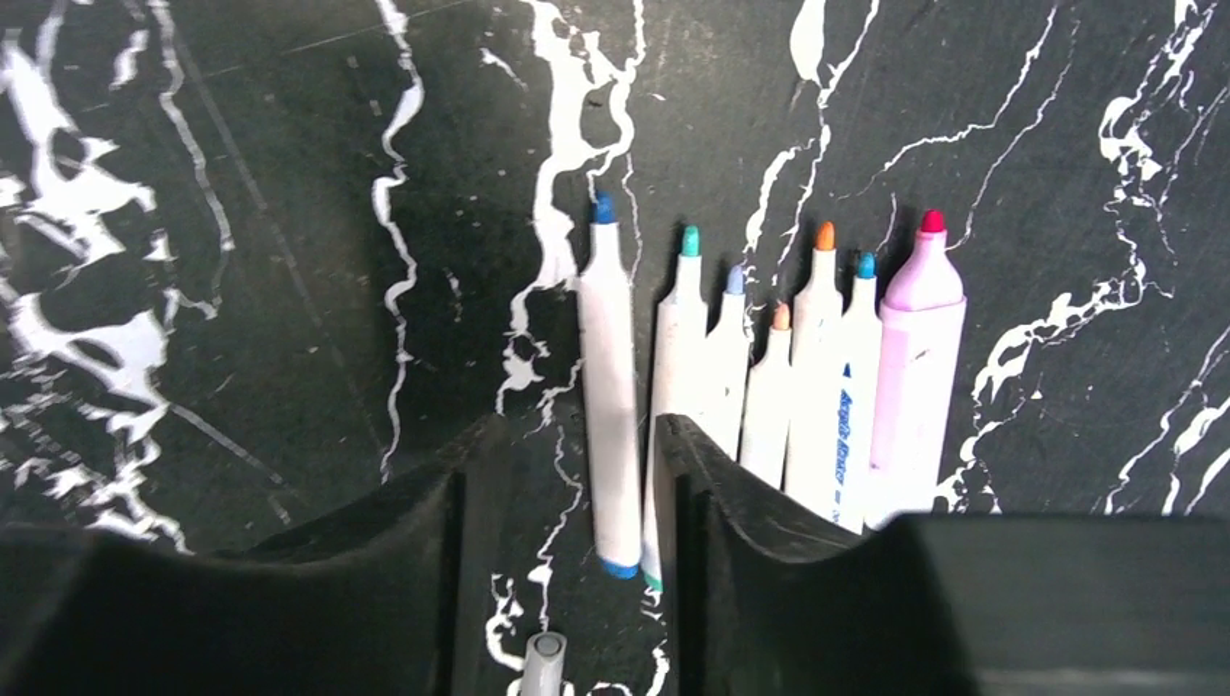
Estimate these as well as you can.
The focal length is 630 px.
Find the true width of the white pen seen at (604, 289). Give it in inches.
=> 0.5 in
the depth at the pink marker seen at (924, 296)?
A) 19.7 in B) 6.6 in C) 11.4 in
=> B) 6.6 in
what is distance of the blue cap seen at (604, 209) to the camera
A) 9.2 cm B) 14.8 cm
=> B) 14.8 cm
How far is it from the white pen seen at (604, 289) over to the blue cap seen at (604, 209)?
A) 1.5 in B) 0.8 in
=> B) 0.8 in
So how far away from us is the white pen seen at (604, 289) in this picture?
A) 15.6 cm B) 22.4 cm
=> A) 15.6 cm
